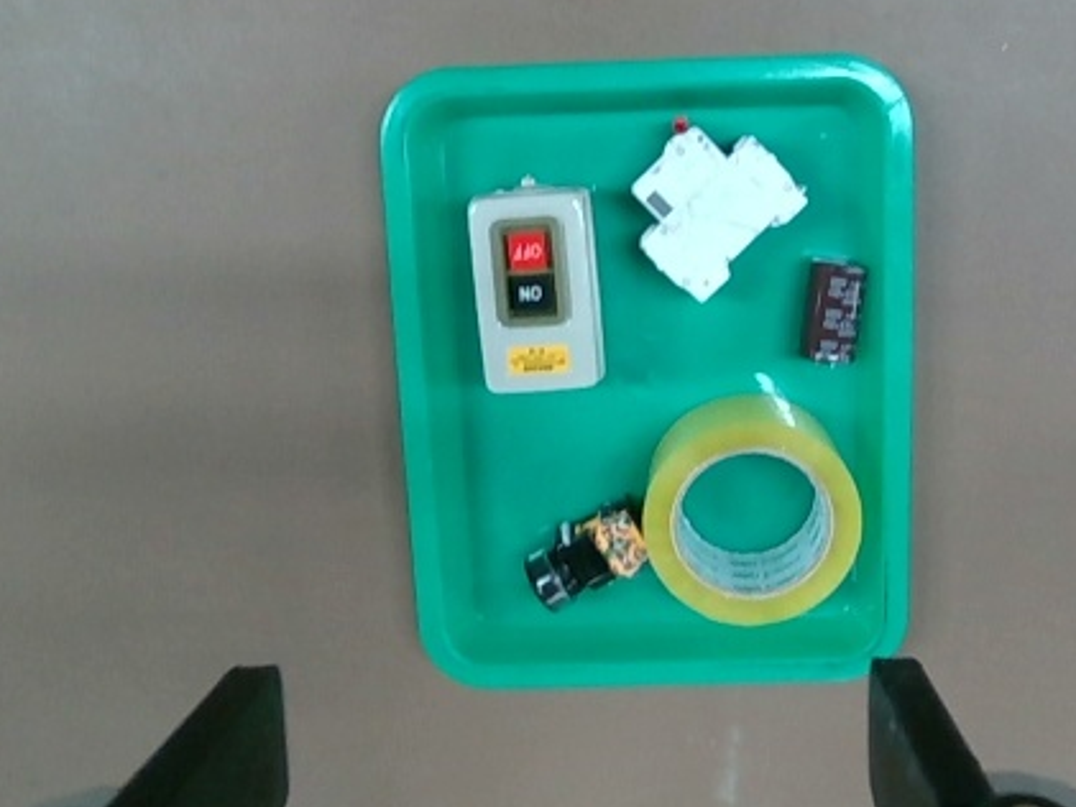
(1) Sorting detections by x descending, would the tape come before or after an object sitting exactly at the image centre?
[A] after
[B] before
Solution: [B]
(2) A crop window starts centred on the image; to move it farther from the tape, should it slide left or right?
[A] left
[B] right
Solution: [A]
(3) Which would take more wrapping paper to cover completely, the tape or the green tray at (497, 463)?
[A] the tape
[B] the green tray
Solution: [B]
(4) If the green tray at (497, 463) were laid flat and centered on top of the tape, would it overhang the edges?
[A] no
[B] yes
Solution: [B]
